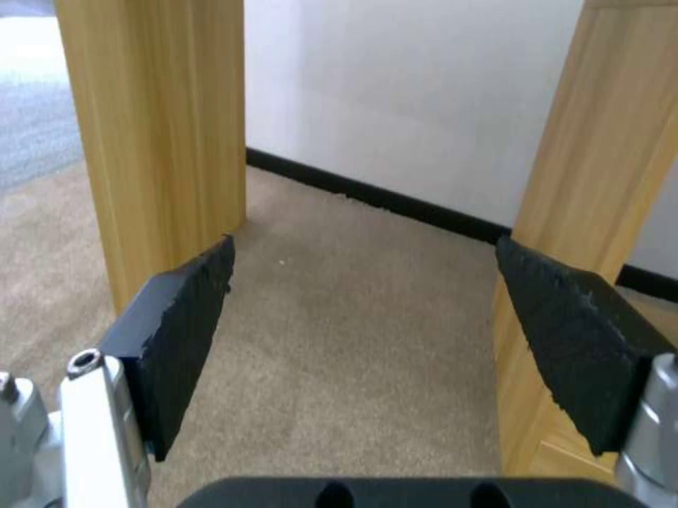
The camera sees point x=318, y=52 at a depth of 39.7 in.
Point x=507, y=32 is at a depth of 32.4 in.
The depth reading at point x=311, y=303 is 29.6 in.
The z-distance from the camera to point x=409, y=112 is 38.2 in.
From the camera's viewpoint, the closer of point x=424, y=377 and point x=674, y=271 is point x=424, y=377.
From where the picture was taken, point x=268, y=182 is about 45.6 in away.
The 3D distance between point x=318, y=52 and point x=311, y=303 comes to 23.0 in.
